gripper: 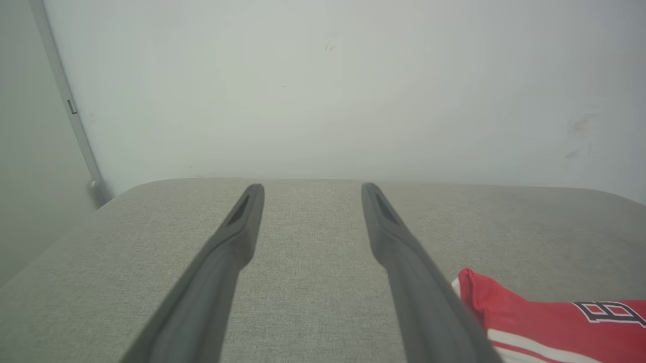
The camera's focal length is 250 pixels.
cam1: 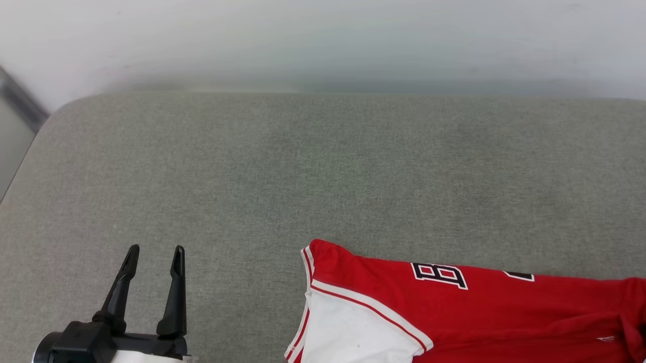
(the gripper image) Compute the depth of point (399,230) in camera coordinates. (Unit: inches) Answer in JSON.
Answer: {"estimate_in": 3.1}
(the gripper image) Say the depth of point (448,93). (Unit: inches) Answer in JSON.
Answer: {"estimate_in": 24.8}
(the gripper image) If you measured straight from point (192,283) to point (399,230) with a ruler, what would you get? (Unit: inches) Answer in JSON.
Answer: {"estimate_in": 2.4}
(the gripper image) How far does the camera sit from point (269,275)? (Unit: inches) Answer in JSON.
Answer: {"estimate_in": 10.8}
